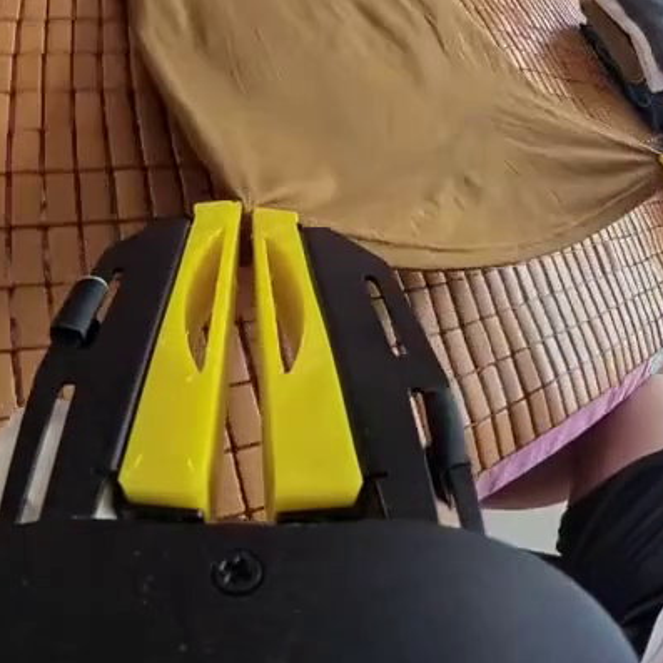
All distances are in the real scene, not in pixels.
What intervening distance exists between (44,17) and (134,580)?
0.404 meters

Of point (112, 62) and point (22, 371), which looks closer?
point (22, 371)

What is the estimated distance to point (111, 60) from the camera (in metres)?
0.288

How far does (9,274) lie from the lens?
9.15 inches

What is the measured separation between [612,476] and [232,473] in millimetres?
436

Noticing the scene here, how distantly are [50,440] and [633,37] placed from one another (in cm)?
91.2

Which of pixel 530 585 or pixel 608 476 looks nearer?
pixel 530 585

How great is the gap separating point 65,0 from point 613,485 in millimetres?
716

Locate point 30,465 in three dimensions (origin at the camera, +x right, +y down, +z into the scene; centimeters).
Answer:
(-4.5, 2.3, 6.4)

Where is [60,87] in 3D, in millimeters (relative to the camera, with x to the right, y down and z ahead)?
(-193, -167, 266)

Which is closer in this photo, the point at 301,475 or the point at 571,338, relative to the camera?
the point at 301,475

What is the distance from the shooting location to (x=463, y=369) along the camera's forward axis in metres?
0.372

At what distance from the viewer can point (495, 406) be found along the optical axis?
380 millimetres

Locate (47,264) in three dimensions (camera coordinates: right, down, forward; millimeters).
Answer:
(-167, -33, 244)

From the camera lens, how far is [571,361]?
1.443 ft

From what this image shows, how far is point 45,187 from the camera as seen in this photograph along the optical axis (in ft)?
0.820

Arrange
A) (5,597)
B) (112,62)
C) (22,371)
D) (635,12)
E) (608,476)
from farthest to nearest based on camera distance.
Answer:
(635,12) → (608,476) → (112,62) → (22,371) → (5,597)

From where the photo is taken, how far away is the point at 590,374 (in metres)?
0.449

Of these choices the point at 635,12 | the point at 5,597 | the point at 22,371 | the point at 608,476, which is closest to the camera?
the point at 5,597

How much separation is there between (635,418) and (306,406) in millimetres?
577

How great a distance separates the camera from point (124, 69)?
0.955 ft

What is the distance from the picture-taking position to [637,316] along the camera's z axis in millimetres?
524

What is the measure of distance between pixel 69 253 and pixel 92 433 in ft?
0.743
